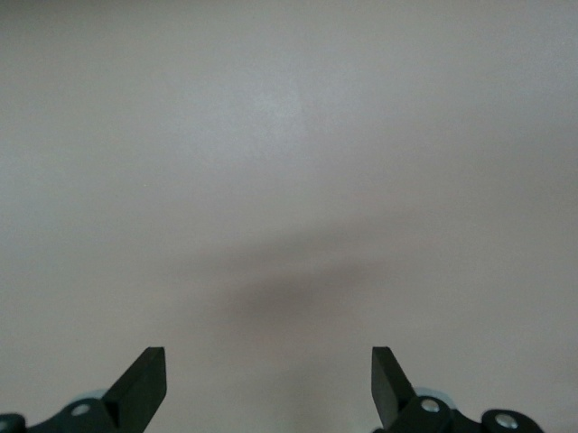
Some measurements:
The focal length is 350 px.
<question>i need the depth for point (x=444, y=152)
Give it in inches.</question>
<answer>21.8</answer>
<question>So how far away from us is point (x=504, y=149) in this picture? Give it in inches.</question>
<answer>21.9</answer>
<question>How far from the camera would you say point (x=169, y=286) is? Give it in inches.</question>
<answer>22.9</answer>
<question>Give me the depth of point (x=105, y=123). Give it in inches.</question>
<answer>21.0</answer>
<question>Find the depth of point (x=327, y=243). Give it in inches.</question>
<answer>22.6</answer>
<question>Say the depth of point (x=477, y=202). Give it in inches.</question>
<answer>22.4</answer>
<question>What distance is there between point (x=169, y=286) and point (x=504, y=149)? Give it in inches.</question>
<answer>23.2</answer>
